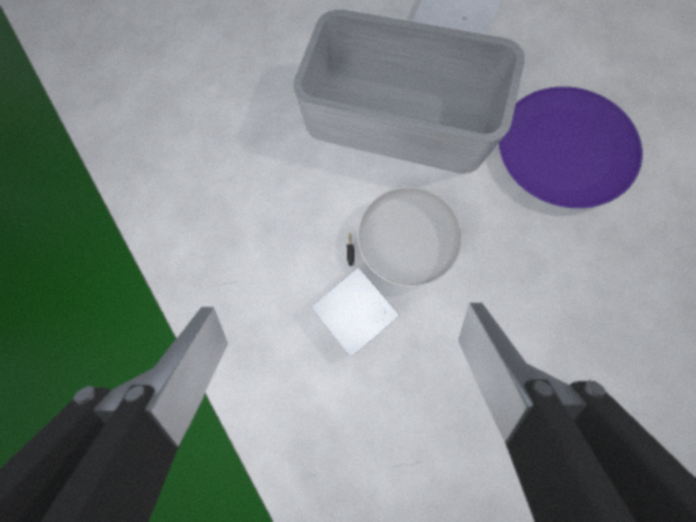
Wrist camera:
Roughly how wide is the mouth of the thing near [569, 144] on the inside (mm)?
Roughly 154 millimeters
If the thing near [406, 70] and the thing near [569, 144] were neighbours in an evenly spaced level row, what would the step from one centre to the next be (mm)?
Roughly 204 millimeters
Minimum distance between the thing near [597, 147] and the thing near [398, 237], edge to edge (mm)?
Roughly 84 millimeters
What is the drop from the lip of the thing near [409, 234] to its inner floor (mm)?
Roughly 17 millimeters
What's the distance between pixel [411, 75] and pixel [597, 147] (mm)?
Roughly 243 millimeters
